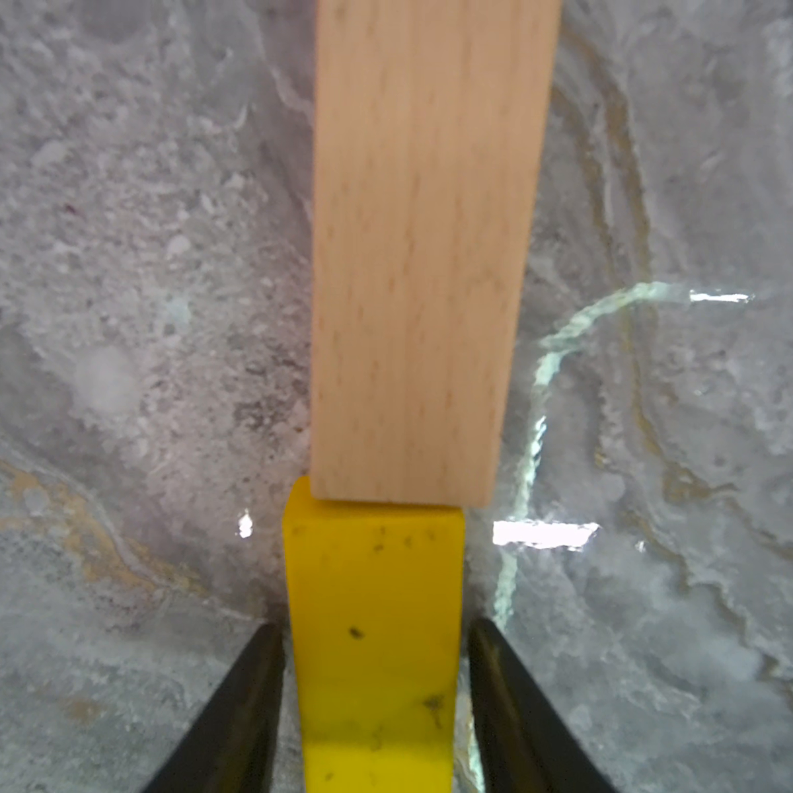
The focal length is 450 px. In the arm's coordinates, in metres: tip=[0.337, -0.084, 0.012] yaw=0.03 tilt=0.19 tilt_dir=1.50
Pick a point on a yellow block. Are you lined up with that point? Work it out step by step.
Yellow block: at (371, 557)
Going straight down, the gripper lands at: (378, 640)
Offset right in the image: about -0.001 m
Offset up in the image: about 0.028 m
Image right, in the arm's axes = (cos(yaw), sin(yaw)) = (cos(0.03), sin(0.03)) = (1.000, 0.030)
Image up, in the arm's axes = (-sin(yaw), cos(yaw)) = (-0.030, 1.000)
Move = offset right * image right + offset up * image up = -0.001 * (1.000, 0.030) + 0.028 * (-0.030, 1.000) = (-0.002, 0.028) m
Target = tip + move = (0.337, -0.084) + (-0.002, 0.028) = (0.335, -0.056) m
Distance to move = sqrt((-0.002)^2 + 0.028^2) = 0.028 m
Lined up (within 0.02 m)? 0.028 >= 0.02, so no
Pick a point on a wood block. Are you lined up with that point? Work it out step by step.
Wood block: at (433, 73)
Going straight down, the gripper lands at: (378, 640)
Offset right in the image: about 0.007 m
Offset up in the image: about 0.095 m
Image right, in the arm's axes = (cos(yaw), sin(yaw)) = (cos(0.03), sin(0.03)) = (1.000, 0.030)
Image up, in the arm's axes = (-sin(yaw), cos(yaw)) = (-0.030, 1.000)
Move = offset right * image right + offset up * image up = 0.007 * (1.000, 0.030) + 0.095 * (-0.030, 1.000) = (0.004, 0.095) m
Target = tip + move = (0.337, -0.084) + (0.004, 0.095) = (0.341, 0.011) m
Distance to move = sqrt(0.004^2 + 0.095^2) = 0.095 m
Lined up (within 0.02 m)? 0.095 >= 0.02, so no
